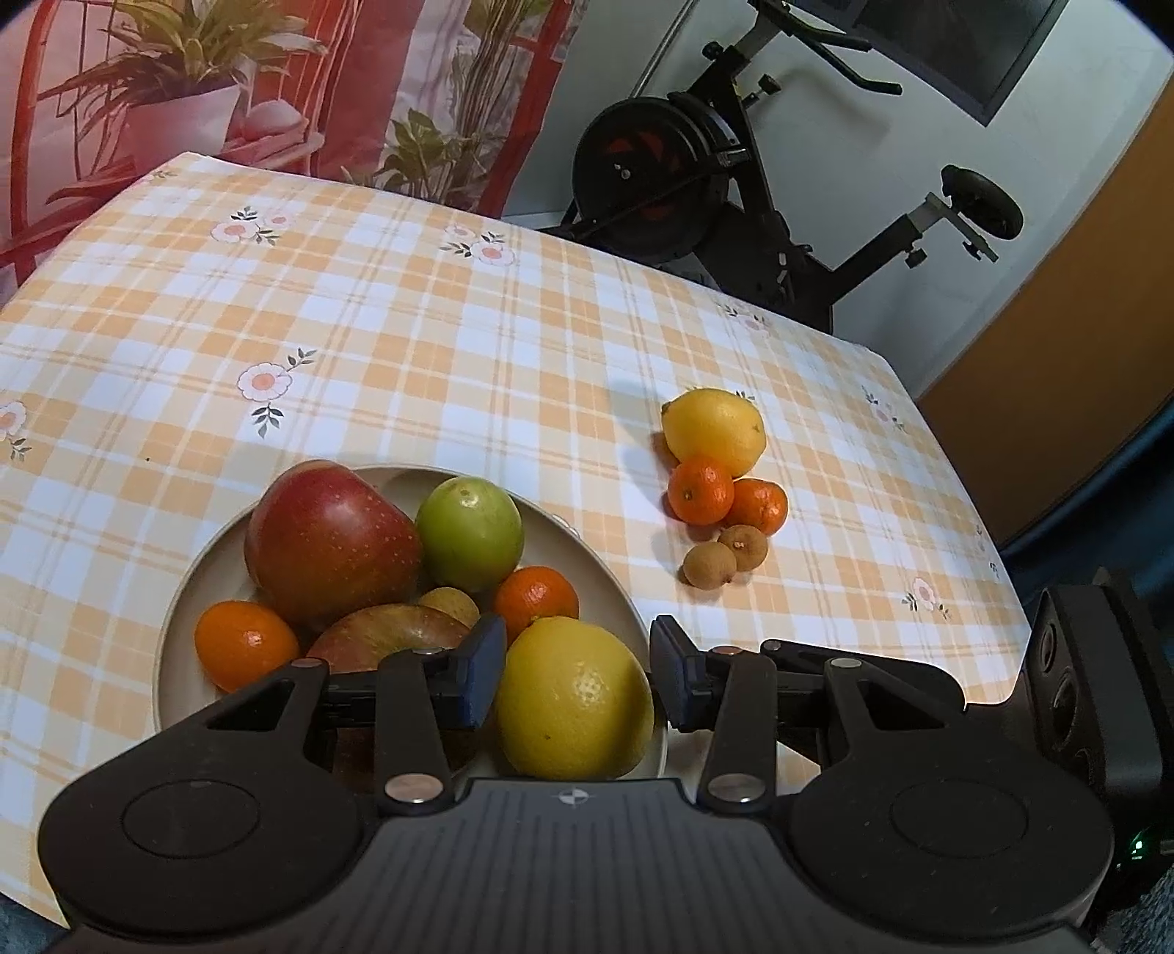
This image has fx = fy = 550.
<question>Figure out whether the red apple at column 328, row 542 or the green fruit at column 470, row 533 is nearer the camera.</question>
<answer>the red apple</answer>
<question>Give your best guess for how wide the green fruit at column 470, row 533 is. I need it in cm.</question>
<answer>4.5 cm</answer>
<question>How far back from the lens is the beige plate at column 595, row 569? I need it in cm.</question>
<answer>24.0 cm</answer>
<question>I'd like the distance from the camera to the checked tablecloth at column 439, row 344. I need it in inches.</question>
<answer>12.9 in</answer>
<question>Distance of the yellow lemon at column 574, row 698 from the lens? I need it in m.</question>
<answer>0.141 m</answer>
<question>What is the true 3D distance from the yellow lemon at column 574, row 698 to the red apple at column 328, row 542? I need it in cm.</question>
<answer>9.2 cm</answer>
